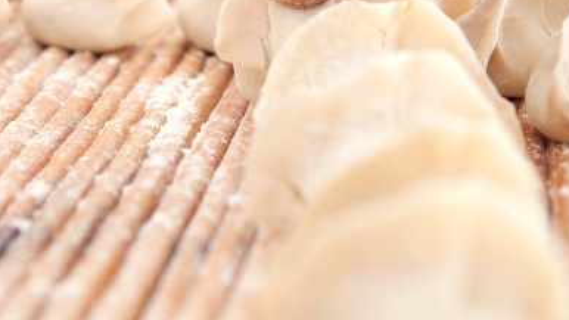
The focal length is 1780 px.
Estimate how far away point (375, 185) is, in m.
0.45
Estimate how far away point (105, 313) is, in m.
0.46
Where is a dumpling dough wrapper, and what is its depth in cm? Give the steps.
Pixel: (410, 277)
Endpoints: (263, 319), (554, 239)
Apparent span = √((554 − 263)² + (319 − 239)²) = 302 px
Real span ≈ 7.0 cm
Depth = focal length × real span / apparent span = 1780 × 7.0 / 302 = 41.3 cm
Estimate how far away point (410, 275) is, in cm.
41.4
